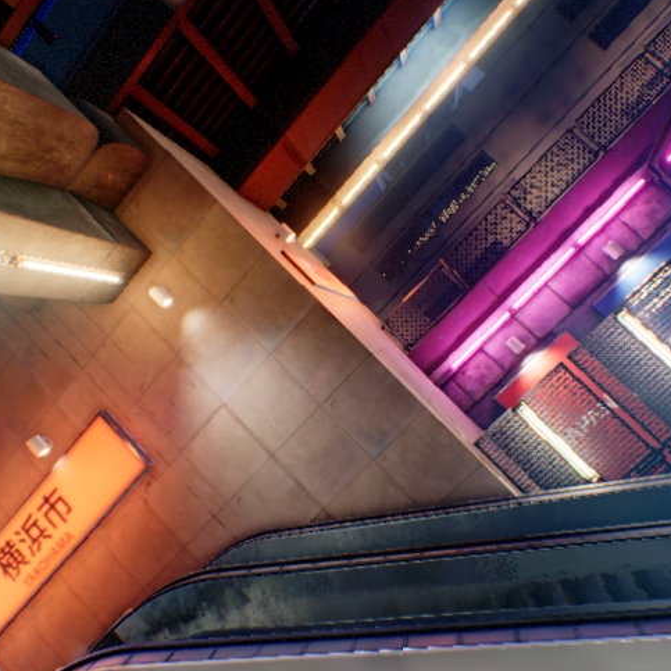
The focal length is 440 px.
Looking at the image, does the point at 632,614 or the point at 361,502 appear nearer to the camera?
the point at 632,614

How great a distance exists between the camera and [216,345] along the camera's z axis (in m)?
9.61

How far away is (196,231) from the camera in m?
9.72

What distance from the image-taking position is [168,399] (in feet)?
32.5

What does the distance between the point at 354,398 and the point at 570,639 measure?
5.52m

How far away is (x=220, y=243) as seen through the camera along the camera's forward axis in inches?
377

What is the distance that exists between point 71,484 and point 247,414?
4568 millimetres

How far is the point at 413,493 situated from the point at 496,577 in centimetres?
281

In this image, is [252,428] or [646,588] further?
[252,428]

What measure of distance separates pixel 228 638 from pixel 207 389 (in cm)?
537

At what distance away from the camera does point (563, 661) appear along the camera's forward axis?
3824 millimetres

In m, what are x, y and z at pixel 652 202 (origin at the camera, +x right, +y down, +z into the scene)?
(8.16, -3.40, 11.15)

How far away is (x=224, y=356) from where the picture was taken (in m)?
9.57

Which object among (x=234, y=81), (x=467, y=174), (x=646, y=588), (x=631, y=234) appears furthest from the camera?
(x=467, y=174)

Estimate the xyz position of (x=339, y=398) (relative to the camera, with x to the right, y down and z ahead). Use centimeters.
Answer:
(10, 129, 892)

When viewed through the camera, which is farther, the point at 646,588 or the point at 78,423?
the point at 78,423

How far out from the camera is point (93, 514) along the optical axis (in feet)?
33.4

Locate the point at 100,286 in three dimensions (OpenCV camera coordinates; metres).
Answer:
(-4.77, -0.95, 9.50)

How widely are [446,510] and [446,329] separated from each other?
5814 mm

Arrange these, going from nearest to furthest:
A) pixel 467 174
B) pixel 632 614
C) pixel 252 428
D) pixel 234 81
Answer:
pixel 632 614
pixel 252 428
pixel 234 81
pixel 467 174

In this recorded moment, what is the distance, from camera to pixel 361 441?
346 inches

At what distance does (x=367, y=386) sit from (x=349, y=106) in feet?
32.1

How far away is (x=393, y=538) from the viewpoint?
8.12 meters
